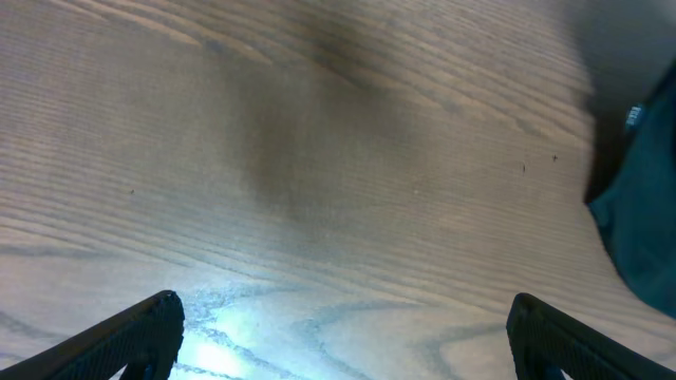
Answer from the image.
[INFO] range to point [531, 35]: 35 centimetres
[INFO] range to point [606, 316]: 34 centimetres
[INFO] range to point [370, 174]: 31 centimetres
